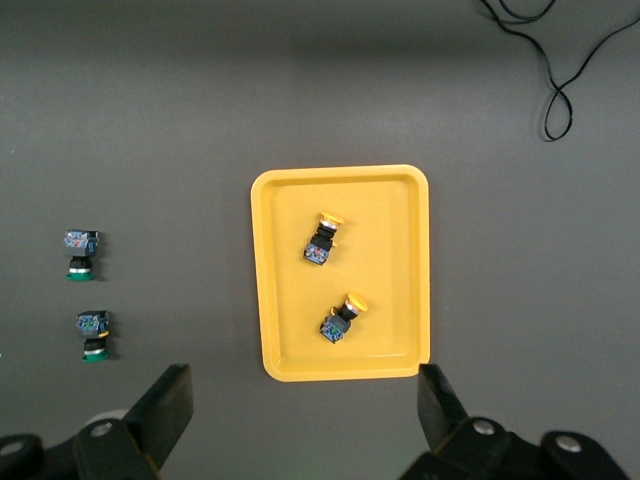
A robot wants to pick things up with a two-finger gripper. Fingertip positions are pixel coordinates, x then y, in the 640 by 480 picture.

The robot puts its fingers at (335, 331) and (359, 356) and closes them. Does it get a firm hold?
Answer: No

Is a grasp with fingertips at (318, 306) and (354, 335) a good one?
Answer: Yes

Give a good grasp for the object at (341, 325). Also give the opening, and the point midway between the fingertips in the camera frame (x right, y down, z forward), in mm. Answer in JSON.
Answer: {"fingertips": [[328, 303], [354, 326]], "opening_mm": 58, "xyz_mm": [31, 119, 627]}

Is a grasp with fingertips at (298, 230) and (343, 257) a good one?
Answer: Yes

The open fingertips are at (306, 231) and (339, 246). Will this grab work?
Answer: Yes

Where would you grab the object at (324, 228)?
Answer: [[307, 230], [339, 244]]

